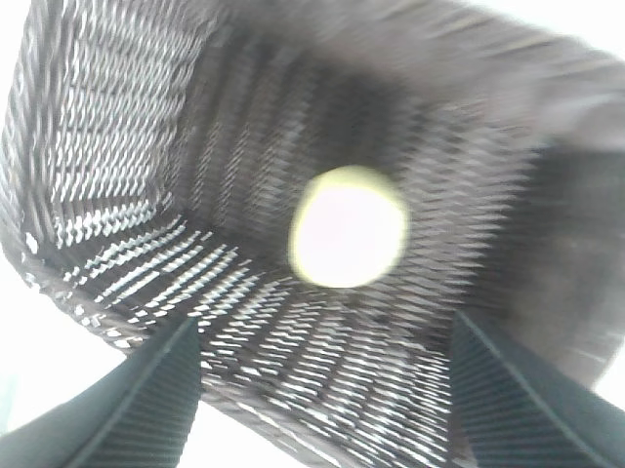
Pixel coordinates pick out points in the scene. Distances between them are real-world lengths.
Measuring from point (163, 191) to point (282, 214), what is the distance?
0.233ft

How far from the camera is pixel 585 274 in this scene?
221 mm

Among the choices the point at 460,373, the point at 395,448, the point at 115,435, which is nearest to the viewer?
the point at 115,435

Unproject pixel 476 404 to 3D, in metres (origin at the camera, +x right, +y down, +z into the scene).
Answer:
(0.033, 0.037, 0.103)

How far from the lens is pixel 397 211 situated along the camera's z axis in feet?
0.790

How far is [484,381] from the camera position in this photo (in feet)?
0.321

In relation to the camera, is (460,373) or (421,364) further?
(421,364)

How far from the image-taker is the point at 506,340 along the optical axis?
0.100 m

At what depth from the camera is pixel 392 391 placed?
0.227 metres

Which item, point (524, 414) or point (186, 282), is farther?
point (186, 282)

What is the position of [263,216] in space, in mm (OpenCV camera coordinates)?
(-28, -3, 264)

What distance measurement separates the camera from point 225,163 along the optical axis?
267 millimetres

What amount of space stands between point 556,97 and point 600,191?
0.145 ft

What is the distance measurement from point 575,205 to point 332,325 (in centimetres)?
12.5

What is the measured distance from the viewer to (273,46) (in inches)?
9.87

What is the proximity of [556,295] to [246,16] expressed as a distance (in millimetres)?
198

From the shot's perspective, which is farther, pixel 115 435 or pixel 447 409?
pixel 447 409

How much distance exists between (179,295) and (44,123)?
9.7 centimetres

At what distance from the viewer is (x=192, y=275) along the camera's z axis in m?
0.256

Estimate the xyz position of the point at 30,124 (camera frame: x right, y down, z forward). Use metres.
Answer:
(-0.120, -0.042, 0.213)

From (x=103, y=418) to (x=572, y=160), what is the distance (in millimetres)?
209

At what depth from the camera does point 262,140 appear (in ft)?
0.850

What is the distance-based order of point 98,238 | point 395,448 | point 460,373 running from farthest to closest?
1. point 98,238
2. point 395,448
3. point 460,373
